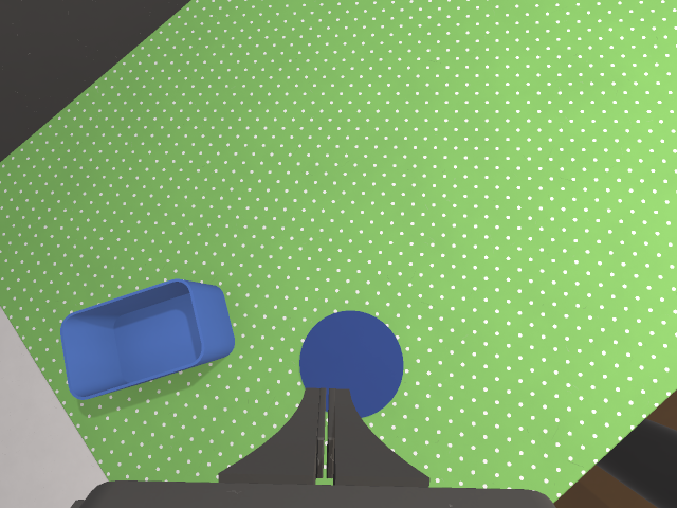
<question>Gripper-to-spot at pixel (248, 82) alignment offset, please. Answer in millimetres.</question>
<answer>left by 101; up by 173</answer>
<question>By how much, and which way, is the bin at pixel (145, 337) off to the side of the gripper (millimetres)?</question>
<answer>left by 202</answer>
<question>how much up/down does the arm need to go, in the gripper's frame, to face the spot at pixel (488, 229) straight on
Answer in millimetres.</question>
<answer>up by 15</answer>
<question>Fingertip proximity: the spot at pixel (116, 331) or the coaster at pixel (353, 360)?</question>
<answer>coaster</answer>
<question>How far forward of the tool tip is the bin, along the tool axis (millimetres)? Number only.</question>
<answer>243</answer>
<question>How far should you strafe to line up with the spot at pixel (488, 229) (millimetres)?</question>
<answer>right by 160</answer>
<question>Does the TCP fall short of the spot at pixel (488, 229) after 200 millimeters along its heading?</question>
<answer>Yes</answer>
